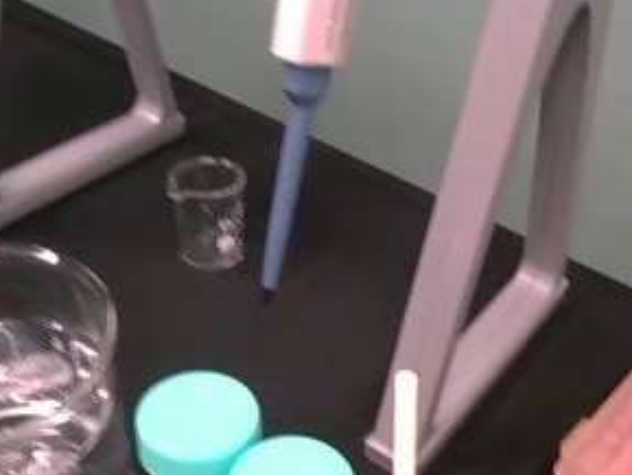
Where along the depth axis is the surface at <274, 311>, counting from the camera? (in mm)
approx. 461 millimeters
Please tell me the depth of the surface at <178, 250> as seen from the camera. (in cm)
approx. 49.9 centimeters
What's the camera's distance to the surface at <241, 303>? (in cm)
approx. 46.7 centimeters
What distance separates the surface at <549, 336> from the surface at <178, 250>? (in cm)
approx. 21.3 centimeters
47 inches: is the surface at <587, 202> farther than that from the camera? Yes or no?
no
